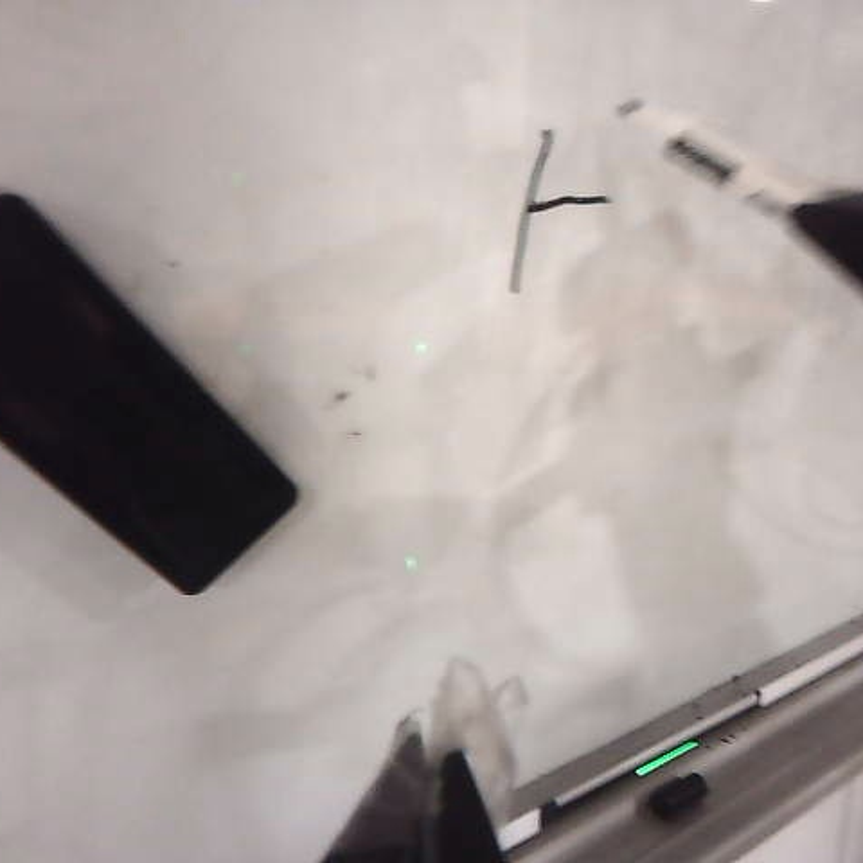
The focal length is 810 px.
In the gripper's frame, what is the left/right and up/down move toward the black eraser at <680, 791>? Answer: right: 106 mm and down: 326 mm
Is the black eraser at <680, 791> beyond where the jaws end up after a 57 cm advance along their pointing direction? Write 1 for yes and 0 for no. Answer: 0
